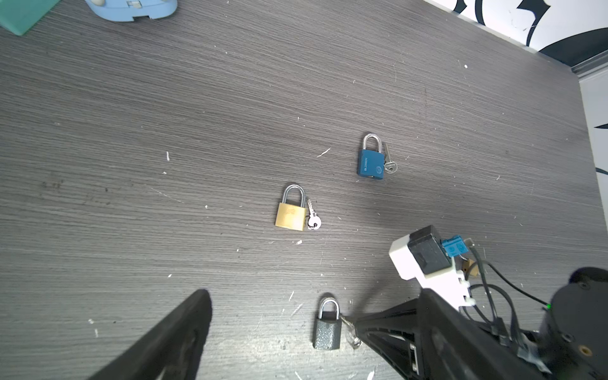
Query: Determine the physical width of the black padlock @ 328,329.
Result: ~1.2 in.
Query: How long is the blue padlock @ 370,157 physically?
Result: ~2.6 in.
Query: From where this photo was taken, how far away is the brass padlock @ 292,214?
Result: ~10.2 in.
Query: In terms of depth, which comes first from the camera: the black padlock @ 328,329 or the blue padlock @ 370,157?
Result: The black padlock.
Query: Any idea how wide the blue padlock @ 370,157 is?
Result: ~1.5 in.
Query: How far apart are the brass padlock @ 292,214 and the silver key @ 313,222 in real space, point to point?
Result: ~1.2 in.
